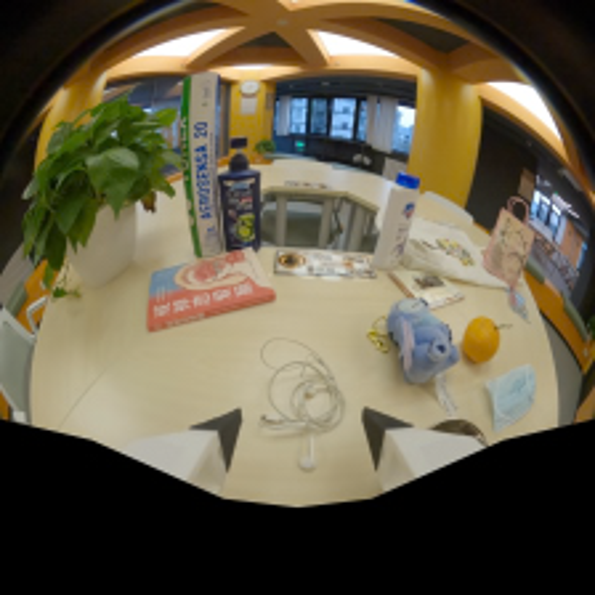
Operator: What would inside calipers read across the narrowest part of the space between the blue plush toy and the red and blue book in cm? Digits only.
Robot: 16.9
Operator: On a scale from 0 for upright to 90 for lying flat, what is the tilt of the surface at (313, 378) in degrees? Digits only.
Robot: 89
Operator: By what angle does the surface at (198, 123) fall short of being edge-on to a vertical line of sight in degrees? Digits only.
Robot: 3
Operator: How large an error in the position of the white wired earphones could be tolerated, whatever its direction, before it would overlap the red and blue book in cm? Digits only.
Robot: 8.6
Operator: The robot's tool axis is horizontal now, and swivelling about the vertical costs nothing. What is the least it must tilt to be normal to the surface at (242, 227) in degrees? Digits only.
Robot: 3
